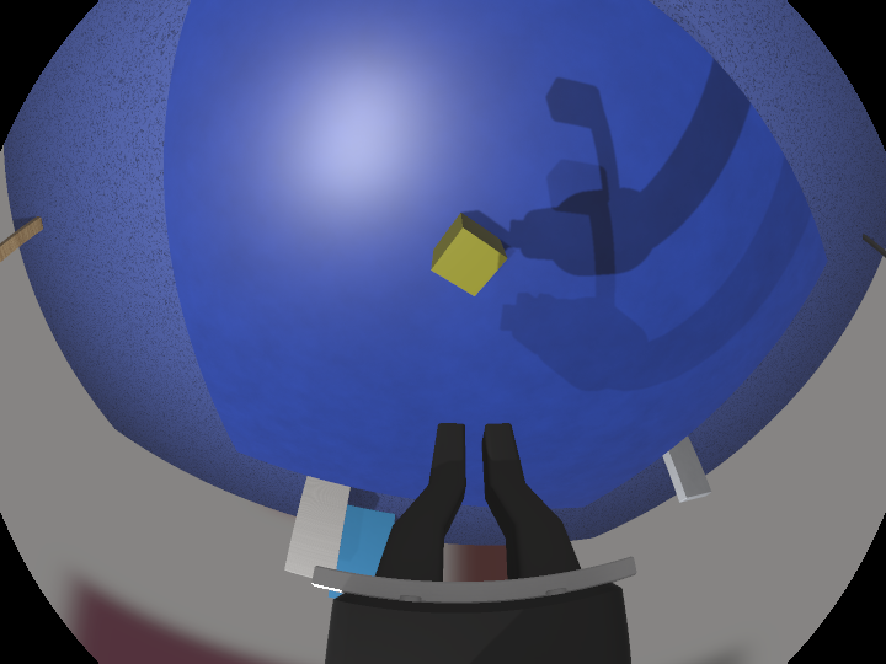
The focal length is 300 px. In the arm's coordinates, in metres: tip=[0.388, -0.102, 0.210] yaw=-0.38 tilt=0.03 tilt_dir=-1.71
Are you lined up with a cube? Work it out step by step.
Cube: pixel (468, 255)
Where the gripper would land: (462, 267)
Offset right in the picture ≈ 0.004 m
Offset up in the picture ≈ 0.009 m
Picture right, in the arm's axes = (cos(yaw), sin(yaw)) = (cos(-0.38), sin(-0.38)) = (0.929, -0.371)
Picture up, in the arm's axes = (-sin(yaw), cos(yaw)) = (0.371, 0.929)
Move = offset right * picture right + offset up * picture up = 0.004 * (0.929, -0.371) + 0.009 * (0.371, 0.929) = (0.007, 0.007) m
New position = tip + move = (0.388, -0.102) + (0.007, 0.007) = (0.395, -0.095) m
Distance to move = sqrt(0.007^2 + 0.007^2) = 0.010 m
Lined up (within 0.02 m)? 0.010 < 0.02, so yes
